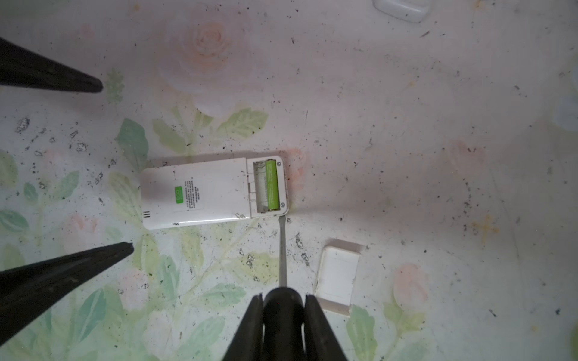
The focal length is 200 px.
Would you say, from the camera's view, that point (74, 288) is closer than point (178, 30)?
Yes

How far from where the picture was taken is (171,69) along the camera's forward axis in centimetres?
21.2

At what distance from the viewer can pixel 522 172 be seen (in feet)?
0.644

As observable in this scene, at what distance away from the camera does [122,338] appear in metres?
0.203

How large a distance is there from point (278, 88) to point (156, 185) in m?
0.149

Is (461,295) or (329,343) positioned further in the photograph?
(461,295)

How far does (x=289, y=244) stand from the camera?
201mm

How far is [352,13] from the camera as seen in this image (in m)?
0.209

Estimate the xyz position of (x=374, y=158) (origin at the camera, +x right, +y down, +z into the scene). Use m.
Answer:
(0.091, -0.030, 0.202)

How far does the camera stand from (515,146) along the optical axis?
0.198 metres

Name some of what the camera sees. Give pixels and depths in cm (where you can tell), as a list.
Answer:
- cover (338, 274): 19.5 cm
- screwdriver (282, 250)

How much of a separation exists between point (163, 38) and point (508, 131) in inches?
14.19

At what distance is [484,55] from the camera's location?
7.98 inches

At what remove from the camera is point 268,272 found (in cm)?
20.0

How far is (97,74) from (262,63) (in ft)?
0.577

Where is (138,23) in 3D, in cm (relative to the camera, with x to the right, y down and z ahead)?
(-15.5, -16.8, 21.6)

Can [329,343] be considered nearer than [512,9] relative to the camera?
Yes

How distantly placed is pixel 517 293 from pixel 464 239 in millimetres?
67
